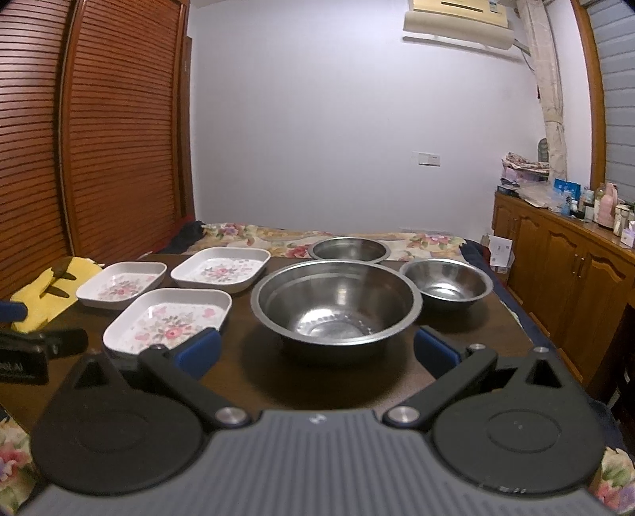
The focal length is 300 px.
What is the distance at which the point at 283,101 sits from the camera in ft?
6.29

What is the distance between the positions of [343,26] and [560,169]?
183.9 cm

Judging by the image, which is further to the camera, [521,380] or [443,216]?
[443,216]

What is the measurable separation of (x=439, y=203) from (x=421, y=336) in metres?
2.15

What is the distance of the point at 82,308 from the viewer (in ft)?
1.10

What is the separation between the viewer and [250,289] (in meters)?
0.41

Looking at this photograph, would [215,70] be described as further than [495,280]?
Yes

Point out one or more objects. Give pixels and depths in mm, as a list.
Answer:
- floral cover [277,234]: 1513 mm
- large bowl [335,303]: 349 mm

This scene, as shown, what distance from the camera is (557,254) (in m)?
1.13

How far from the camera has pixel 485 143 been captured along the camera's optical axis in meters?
1.81

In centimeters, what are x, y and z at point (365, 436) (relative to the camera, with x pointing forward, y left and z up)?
(5.0, -0.9, -3.5)

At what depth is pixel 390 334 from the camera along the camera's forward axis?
21.9 centimetres

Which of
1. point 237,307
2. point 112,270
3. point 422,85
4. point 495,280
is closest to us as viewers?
point 237,307

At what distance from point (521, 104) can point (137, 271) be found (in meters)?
2.54

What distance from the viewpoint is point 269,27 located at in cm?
170.2

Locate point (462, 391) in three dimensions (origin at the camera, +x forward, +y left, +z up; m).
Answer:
(0.065, -0.037, -0.034)

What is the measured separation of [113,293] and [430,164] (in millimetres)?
2071

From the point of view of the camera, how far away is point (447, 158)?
191.1 centimetres
